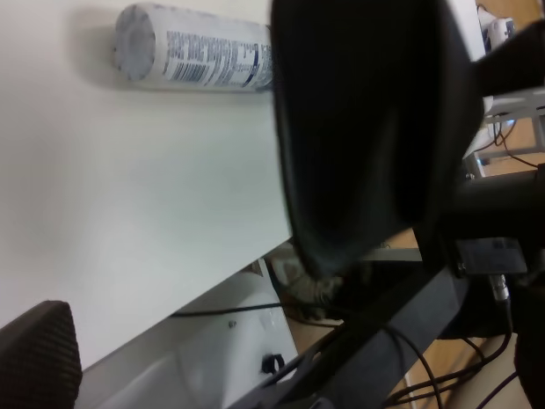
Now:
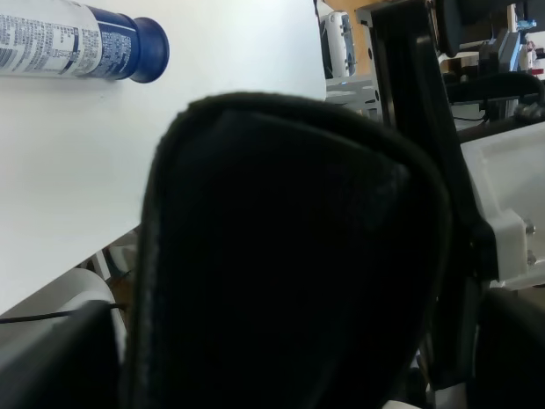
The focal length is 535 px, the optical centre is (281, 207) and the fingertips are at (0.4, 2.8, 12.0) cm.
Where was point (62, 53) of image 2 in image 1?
[245, 67]
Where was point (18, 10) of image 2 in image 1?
[210, 31]
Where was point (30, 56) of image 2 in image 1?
[219, 71]
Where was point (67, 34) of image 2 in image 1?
[249, 50]
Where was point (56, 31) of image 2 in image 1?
[240, 47]
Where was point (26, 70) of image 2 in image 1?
[216, 84]
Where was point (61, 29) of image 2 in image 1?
[244, 46]
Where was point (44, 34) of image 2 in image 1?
[230, 51]
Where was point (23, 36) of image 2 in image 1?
[214, 53]
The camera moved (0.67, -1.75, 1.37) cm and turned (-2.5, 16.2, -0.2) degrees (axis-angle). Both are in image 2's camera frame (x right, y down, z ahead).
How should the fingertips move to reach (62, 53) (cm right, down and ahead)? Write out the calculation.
Match in image 1: (245, 67)
Lens distortion: small, but the point shifts too little to triangulate reliably
Depth ≈ 31.9 cm
Right of the camera ≈ -12.9 cm
Down from the camera ≈ -9.1 cm
Offset = (right, down, depth) - fingertips = (-12.9, -9.1, 31.9) - (0.4, 2.8, 12.0) = (-13.3, -11.9, 19.9) cm
Between the fingers? no
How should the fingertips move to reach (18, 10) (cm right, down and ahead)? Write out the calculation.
Match in image 1: (210, 31)
Lens distortion: small, but the point shifts too little to triangulate reliably
Depth ≈ 28.8 cm
Right of the camera ≈ -14.0 cm
Down from the camera ≈ -10.5 cm
Offset = (right, down, depth) - fingertips = (-14.0, -10.5, 28.8) - (0.4, 2.8, 12.0) = (-14.4, -13.3, 16.8) cm
Between the fingers? no
